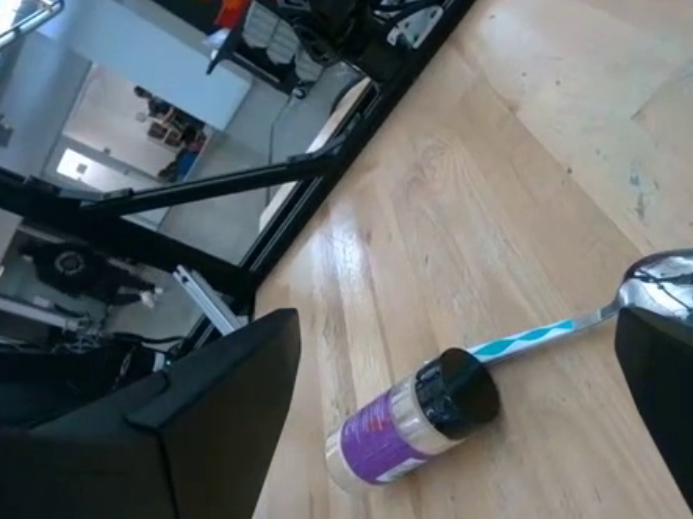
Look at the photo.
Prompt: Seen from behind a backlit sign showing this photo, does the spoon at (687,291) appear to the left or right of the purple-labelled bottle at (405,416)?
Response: left

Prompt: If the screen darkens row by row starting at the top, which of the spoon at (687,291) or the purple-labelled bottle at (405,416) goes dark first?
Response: the spoon

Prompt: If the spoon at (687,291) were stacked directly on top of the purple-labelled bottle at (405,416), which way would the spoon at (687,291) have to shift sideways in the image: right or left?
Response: left

